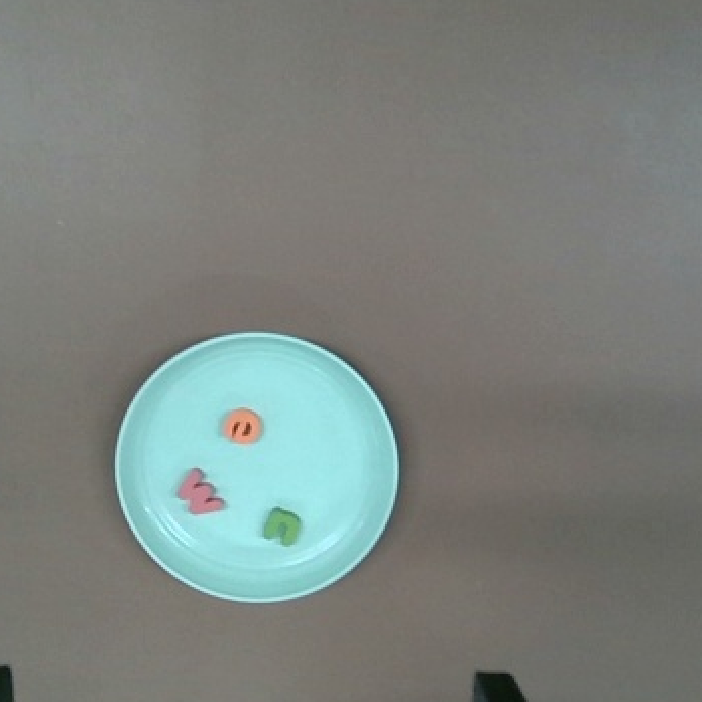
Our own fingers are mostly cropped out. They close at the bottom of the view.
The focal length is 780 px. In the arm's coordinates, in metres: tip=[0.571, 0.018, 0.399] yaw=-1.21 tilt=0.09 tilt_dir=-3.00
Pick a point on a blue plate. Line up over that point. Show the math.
Blue plate: at (321, 462)
Spot straight below the gripper: (291, 374)
Offset right in the image ≈ 0.021 m
Offset up in the image ≈ -0.064 m
Image right, in the arm's axes = (cos(yaw), sin(yaw)) = (cos(-1.21), sin(-1.21)) = (0.353, -0.936)
Image up, in the arm's axes = (-sin(yaw), cos(yaw)) = (0.936, 0.353)
Move = offset right · image right + offset up · image up = 0.021 · (0.353, -0.936) + (-0.064) · (0.936, 0.353) = (-0.052, -0.042) m
New position = tip + move = (0.571, 0.018) + (-0.052, -0.042) = (0.519, -0.024) m
Distance to move = √((-0.052)² + (-0.042)²) = 0.067 m
Lined up before the move (within 0.02 m)? 0.067 ≥ 0.02, so no
